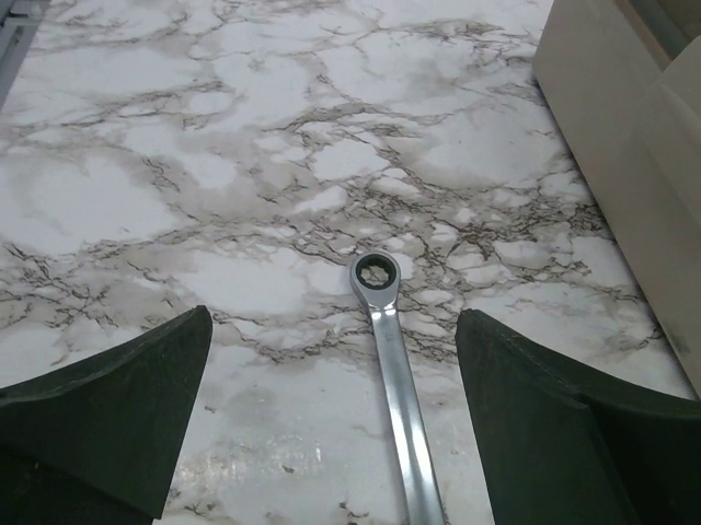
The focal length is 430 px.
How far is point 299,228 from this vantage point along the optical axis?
0.296 meters

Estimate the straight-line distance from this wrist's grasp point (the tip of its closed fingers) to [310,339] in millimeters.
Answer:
113

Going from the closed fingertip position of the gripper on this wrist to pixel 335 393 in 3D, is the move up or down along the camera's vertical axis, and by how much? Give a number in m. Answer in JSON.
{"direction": "down", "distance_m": 0.053}

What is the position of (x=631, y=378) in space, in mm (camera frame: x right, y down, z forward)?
(171, 69, 262)

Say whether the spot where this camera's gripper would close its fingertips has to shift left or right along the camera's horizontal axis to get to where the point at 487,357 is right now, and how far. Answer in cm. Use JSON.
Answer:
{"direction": "right", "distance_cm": 4.3}

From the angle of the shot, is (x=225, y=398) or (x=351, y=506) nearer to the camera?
(x=351, y=506)

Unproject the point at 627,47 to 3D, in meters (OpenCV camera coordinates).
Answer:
(0.170, -0.137, 0.263)

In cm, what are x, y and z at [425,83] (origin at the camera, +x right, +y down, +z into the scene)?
(6.4, -16.4, 38.0)

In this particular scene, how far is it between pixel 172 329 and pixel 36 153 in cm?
28.0

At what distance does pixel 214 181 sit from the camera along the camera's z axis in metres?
0.310

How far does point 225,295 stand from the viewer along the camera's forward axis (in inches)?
10.50

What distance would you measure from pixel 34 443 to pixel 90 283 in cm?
22.8

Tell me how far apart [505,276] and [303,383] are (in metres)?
0.152

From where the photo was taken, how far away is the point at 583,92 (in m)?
0.314

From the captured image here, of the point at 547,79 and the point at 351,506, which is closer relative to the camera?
the point at 351,506

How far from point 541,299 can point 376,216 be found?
12.5 centimetres

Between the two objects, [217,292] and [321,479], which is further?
[217,292]

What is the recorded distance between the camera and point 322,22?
0.412 meters

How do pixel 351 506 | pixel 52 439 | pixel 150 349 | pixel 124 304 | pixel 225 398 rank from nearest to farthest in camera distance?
1. pixel 52 439
2. pixel 150 349
3. pixel 351 506
4. pixel 225 398
5. pixel 124 304

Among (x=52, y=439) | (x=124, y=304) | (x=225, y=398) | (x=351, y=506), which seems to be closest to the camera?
(x=52, y=439)

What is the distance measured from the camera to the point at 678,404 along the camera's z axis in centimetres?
7.0

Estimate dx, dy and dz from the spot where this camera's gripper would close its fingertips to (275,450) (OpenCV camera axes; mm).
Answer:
(-35, 78, 77)

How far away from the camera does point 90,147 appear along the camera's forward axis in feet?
1.036

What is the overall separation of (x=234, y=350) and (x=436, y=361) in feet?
0.392

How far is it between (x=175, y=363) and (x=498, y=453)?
0.090m

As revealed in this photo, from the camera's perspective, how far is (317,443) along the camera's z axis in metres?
0.230

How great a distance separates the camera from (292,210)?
0.991 feet
